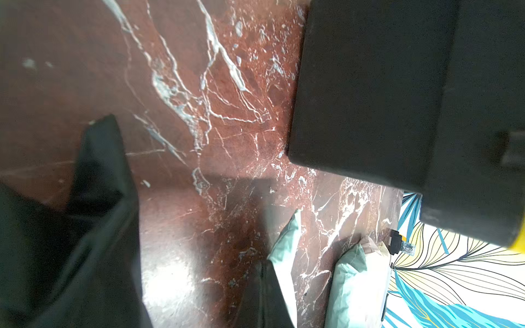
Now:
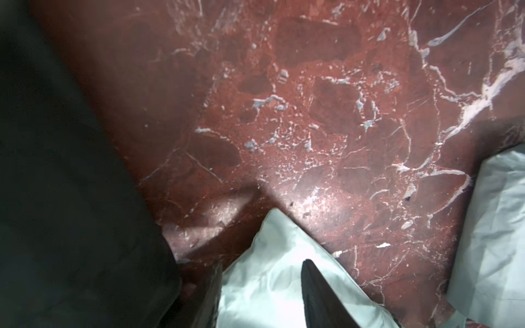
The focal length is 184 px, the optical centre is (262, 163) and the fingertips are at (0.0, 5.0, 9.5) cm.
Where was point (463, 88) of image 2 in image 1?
[329, 227]
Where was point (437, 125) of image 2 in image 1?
[319, 248]
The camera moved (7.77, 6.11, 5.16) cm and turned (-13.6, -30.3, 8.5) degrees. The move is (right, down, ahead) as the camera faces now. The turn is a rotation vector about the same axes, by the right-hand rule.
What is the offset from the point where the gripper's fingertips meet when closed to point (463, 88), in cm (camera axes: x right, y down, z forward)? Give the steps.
In image 1: (329, 227)
Lens distortion: small, but non-square pixels can throw off triangulation
Estimated depth ≈ 14.0 cm
Right of the camera ≈ 15.4 cm
Down from the camera ≈ -5.4 cm
Offset = (right, down, depth) − fingertips = (15.4, -5.4, 14.0) − (0.0, 5.0, 9.5) = (15.4, -10.4, 4.5) cm
Would closing now pinch that exact spot? no
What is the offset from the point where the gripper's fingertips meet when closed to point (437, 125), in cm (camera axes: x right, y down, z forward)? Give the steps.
In image 1: (319, 248)
Lens distortion: small, but non-square pixels can throw off triangulation
Estimated depth ≈ 14.2 cm
Right of the camera ≈ 13.6 cm
Down from the camera ≈ -2.7 cm
Offset = (right, down, depth) − fingertips = (13.6, -2.7, 14.2) − (0.0, 5.0, 9.5) = (13.6, -7.7, 4.7) cm
Would closing now pinch that exact spot? no
